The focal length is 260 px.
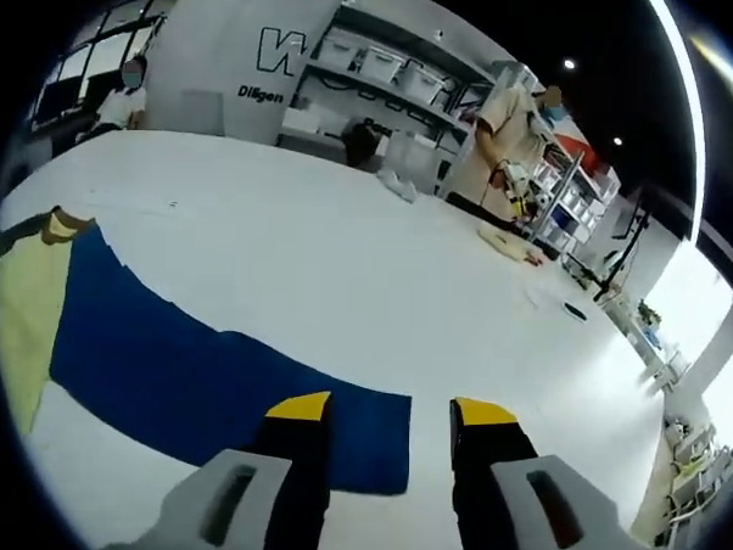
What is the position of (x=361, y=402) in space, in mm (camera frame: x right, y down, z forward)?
(-6, 101, 187)

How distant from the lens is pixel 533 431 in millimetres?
206

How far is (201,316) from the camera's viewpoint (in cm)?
19.1

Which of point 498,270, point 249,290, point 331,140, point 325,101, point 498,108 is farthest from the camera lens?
point 325,101

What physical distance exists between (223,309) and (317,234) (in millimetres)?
207

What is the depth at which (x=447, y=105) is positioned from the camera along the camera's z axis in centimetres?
216.8

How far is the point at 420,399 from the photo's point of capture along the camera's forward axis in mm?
209

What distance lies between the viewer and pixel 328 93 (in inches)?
75.55

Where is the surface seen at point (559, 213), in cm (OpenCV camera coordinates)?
(291.5, -97.3, 303.8)

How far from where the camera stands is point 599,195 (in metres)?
2.566

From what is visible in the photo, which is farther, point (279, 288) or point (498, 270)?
point (498, 270)

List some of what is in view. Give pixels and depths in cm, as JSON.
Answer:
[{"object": "blue sleeve", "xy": [212, 366], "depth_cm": 16.0}]

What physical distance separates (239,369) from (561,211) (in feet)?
14.102

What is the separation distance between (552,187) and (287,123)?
297.3cm

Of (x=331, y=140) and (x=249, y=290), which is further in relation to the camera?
(x=331, y=140)

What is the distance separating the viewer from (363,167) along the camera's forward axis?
6.053 feet

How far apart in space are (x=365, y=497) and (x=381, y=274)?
279 mm

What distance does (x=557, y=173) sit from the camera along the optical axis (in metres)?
2.326
